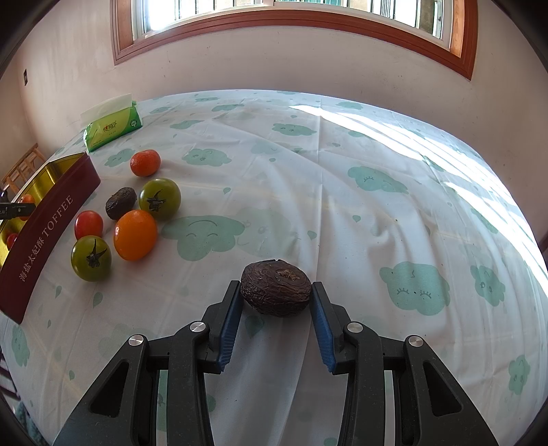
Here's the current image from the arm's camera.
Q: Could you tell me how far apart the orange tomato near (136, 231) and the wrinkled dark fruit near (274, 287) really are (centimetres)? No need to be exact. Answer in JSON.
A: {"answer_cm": 10}
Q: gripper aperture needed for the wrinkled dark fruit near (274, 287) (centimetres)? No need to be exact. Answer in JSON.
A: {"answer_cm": 4}
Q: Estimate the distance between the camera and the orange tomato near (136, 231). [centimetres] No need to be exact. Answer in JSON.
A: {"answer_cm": 13}
